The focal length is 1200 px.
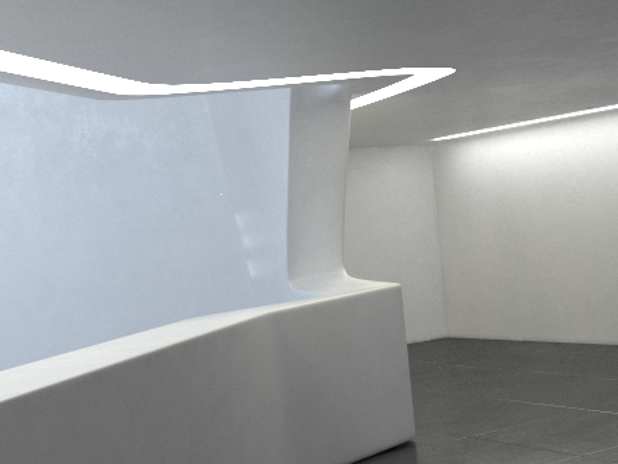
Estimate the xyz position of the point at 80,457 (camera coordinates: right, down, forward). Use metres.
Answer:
(-1.36, 1.35, 7.35)

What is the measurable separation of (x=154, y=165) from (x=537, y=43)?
27.8 ft

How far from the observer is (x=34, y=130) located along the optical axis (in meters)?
19.3

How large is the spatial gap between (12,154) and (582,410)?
10.4 m

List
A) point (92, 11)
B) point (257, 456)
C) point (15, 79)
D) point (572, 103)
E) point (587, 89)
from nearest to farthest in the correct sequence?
point (92, 11) → point (15, 79) → point (257, 456) → point (587, 89) → point (572, 103)

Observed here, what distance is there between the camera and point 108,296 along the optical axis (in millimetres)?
18637

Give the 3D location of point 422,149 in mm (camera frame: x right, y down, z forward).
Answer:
(2242, -1629, 23557)

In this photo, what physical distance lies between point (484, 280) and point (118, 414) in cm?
1524

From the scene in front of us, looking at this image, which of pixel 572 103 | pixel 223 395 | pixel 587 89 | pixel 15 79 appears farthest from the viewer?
pixel 572 103

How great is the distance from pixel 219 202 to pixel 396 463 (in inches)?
250

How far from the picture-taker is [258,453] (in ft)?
35.0

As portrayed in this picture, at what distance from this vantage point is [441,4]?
822 centimetres

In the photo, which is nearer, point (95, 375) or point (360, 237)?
point (95, 375)

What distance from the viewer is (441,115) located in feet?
57.2

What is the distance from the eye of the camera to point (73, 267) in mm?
19011

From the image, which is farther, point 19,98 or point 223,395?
point 19,98

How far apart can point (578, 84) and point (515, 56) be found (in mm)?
3424

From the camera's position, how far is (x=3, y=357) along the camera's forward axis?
20053 millimetres

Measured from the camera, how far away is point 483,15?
892cm

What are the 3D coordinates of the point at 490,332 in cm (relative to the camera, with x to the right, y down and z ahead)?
(342, 189, 2246)

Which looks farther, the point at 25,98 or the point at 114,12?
the point at 25,98

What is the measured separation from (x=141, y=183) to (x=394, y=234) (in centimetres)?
653

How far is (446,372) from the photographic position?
60.2ft
